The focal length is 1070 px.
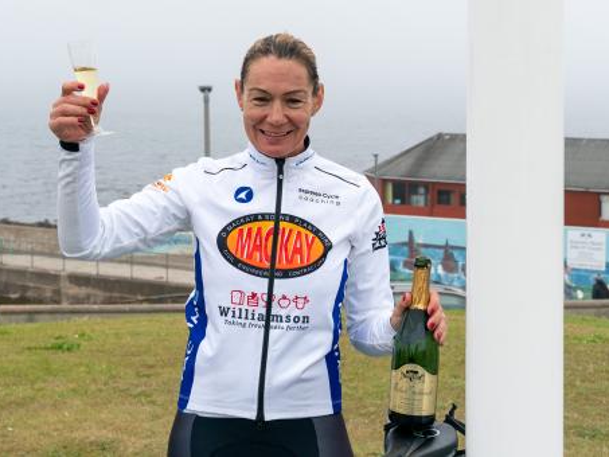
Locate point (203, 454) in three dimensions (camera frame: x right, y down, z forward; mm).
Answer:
(-273, 612, 2888)

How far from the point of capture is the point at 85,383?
30.3ft

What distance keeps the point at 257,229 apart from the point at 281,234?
66 millimetres

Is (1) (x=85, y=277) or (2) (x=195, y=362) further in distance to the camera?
(1) (x=85, y=277)

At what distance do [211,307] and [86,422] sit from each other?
529 cm

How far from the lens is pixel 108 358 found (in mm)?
10542

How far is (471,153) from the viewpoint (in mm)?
2532

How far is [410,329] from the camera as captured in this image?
309cm

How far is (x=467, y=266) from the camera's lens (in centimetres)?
254

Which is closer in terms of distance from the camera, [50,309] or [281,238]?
[281,238]

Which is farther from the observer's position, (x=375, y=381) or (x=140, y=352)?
(x=140, y=352)

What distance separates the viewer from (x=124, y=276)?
124ft

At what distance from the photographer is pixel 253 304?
110 inches

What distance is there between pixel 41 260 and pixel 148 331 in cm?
2963

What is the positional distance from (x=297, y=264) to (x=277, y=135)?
347mm

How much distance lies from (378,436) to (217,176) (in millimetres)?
4842

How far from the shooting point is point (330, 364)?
2893mm

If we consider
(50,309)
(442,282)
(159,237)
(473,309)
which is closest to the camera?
(473,309)

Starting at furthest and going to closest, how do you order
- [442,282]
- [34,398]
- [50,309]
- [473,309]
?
[442,282]
[50,309]
[34,398]
[473,309]

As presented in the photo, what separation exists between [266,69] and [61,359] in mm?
8172

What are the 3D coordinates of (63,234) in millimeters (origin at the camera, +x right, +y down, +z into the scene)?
(-625, 16, 2771)

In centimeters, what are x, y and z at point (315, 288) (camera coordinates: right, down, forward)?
(3, 16, 283)

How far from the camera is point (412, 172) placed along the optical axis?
42.5 metres
